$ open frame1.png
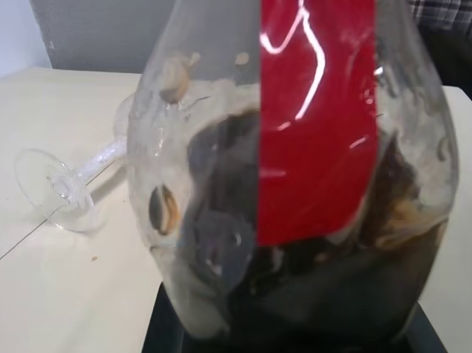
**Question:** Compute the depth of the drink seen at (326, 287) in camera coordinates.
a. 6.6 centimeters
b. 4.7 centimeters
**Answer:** a.

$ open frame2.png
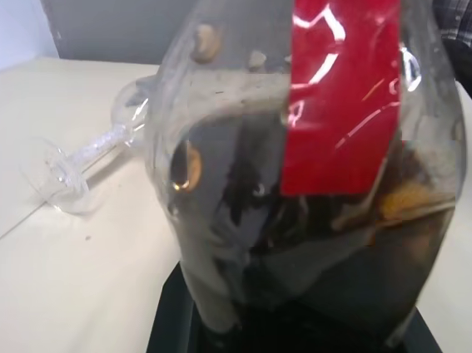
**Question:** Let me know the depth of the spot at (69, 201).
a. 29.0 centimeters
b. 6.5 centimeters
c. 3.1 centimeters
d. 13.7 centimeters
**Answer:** a.

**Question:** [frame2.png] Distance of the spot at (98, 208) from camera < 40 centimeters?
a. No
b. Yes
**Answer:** b.

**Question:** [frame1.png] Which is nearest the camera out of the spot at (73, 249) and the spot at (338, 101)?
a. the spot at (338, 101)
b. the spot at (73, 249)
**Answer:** a.

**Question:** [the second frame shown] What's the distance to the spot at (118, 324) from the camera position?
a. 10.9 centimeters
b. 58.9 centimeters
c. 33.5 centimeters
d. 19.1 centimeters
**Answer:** d.

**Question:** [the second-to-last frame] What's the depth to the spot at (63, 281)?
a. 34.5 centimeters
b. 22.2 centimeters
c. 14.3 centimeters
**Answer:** b.

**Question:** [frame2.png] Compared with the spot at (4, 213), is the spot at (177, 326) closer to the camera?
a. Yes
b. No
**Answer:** a.

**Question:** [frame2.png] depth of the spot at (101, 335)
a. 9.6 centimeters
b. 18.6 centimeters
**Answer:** b.

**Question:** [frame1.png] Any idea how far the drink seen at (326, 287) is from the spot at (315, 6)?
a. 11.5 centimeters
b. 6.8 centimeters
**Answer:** b.

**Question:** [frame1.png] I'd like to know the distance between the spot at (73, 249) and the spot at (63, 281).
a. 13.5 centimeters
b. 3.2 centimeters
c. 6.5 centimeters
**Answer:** b.

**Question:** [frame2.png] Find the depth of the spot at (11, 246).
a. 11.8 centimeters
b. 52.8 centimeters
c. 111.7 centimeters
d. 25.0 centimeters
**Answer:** d.

